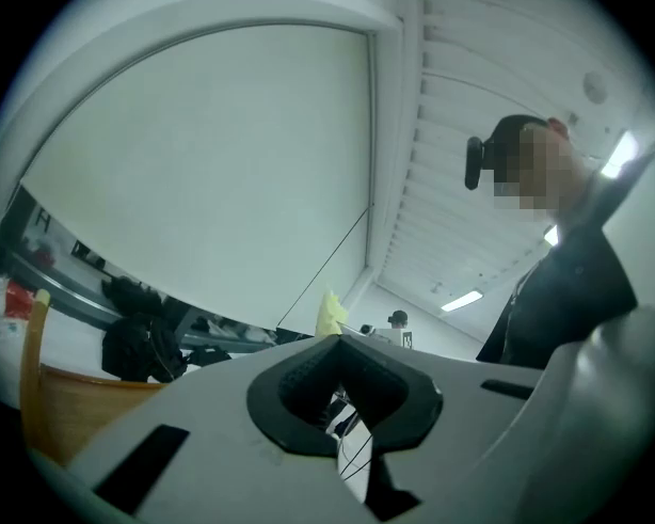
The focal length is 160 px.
Which object has the greater depth, point (367, 356) or point (358, 203)? Answer in a sentence.
Answer:
I'd go with point (358, 203).
Report the depth value at point (228, 280). Answer in centimeters. Answer in a sentence.
Answer:
I'd estimate 77 centimeters.
Looking from the camera, how much further away is point (252, 334) than point (317, 191), in centimeters? Tell me briefly.
Answer:
Looks like 71 centimeters.
the depth at point (346, 257), in centimeters? Answer in a sentence.
Answer:
Point (346, 257) sits about 215 centimeters away.
Camera-to-point (447, 229) range, in centimeters? Tell me briefly.
Answer:
188 centimeters.
need distance point (358, 203) to point (346, 257)
Answer in centimeters. Answer in a sentence.
Answer:
I'd say 74 centimeters.
